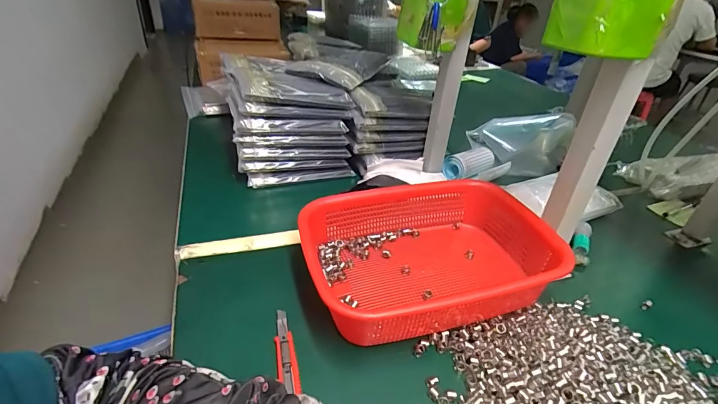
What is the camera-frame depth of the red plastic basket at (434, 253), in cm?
45.1
